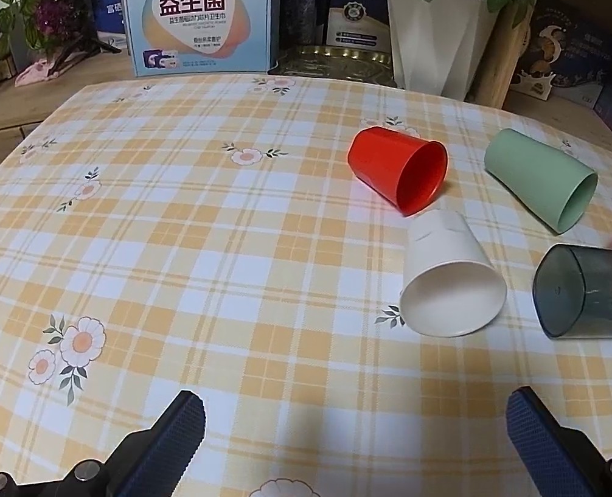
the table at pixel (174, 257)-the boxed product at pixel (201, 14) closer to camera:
table
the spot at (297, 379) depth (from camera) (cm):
20.6
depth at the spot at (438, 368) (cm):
21.0
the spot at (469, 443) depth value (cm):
17.6
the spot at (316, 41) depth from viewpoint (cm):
68.0
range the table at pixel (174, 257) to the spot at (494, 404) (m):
0.242
